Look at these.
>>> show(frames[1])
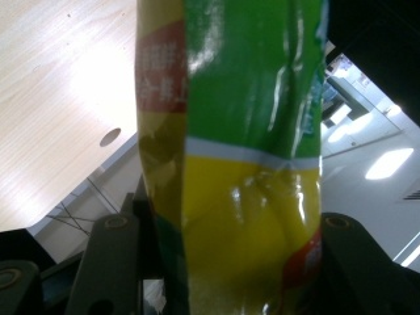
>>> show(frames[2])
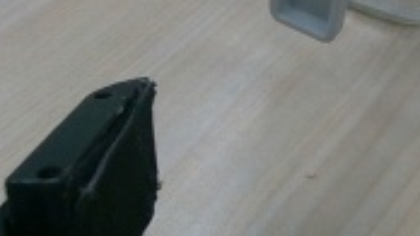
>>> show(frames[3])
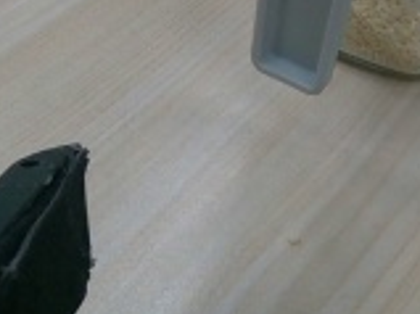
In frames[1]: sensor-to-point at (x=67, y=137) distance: 0.463 m
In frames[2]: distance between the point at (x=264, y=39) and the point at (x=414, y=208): 0.075 m
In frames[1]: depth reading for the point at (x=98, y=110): 0.466 m
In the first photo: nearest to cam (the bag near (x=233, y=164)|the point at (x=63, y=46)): the bag near (x=233, y=164)
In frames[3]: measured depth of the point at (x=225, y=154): 0.168 m
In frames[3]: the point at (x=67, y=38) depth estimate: 0.197 m
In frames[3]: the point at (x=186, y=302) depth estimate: 0.142 m
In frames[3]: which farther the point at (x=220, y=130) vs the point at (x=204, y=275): the point at (x=220, y=130)
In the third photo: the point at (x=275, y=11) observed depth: 0.142 m
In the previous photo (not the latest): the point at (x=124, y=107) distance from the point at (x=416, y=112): 0.107 m
